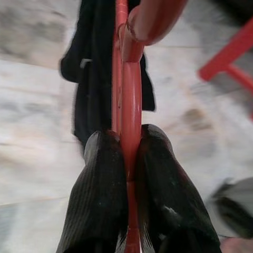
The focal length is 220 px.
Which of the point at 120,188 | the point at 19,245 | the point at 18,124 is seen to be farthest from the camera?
the point at 18,124

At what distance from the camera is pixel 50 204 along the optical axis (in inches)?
26.34

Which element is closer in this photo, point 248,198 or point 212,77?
point 248,198

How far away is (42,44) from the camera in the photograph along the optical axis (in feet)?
2.809

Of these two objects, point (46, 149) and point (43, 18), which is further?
point (43, 18)

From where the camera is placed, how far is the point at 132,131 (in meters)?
0.081

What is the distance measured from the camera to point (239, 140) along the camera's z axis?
0.887 m

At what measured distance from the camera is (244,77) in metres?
0.852

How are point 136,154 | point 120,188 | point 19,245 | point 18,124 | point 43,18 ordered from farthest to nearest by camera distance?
1. point 43,18
2. point 18,124
3. point 19,245
4. point 136,154
5. point 120,188

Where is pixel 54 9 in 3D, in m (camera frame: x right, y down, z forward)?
(-0.325, -0.530, 0.930)

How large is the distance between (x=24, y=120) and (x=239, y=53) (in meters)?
0.845

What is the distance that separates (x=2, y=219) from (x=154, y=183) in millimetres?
737

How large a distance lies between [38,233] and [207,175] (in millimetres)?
620

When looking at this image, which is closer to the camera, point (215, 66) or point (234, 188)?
point (234, 188)

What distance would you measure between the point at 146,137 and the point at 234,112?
0.959 meters

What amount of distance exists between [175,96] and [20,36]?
2.292 ft

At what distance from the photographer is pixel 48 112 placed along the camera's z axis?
0.774 metres

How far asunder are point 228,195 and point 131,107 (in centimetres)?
38.4

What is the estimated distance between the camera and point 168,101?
893mm

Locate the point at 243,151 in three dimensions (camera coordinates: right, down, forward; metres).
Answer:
(0.462, 0.097, 0.874)

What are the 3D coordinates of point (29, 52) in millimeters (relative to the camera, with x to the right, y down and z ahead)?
(-395, -302, 835)

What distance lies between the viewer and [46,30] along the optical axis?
882 mm

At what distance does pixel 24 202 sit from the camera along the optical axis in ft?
2.141
